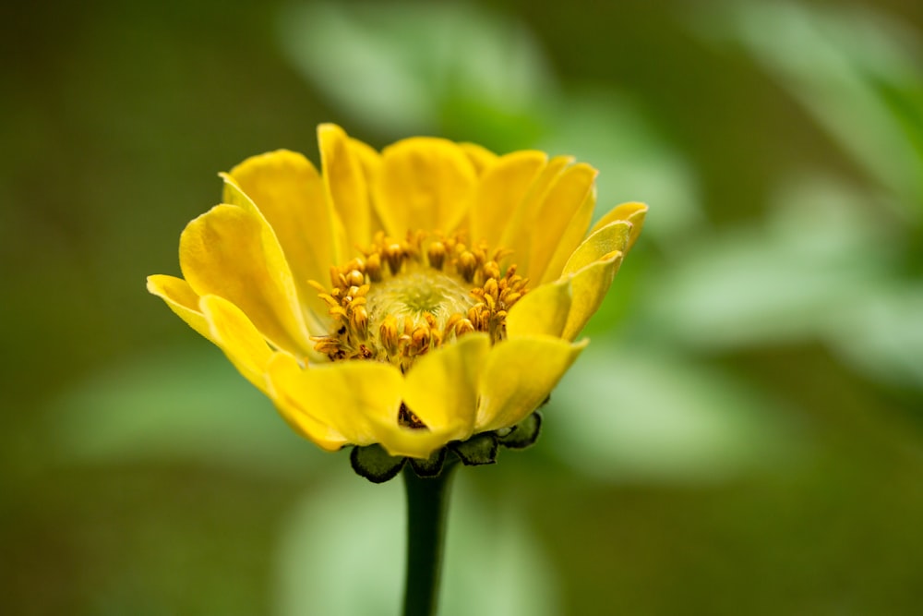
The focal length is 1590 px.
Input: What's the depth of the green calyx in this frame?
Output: Approximately 17 centimetres
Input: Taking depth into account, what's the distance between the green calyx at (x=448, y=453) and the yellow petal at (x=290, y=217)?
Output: Approximately 4 centimetres
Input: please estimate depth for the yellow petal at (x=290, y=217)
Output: Approximately 19 centimetres
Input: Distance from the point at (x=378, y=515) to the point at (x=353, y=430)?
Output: Approximately 10 centimetres
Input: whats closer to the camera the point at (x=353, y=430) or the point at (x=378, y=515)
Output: The point at (x=353, y=430)
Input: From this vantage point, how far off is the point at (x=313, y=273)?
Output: Approximately 19 centimetres
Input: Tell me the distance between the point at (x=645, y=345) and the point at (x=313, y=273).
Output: Approximately 8 centimetres
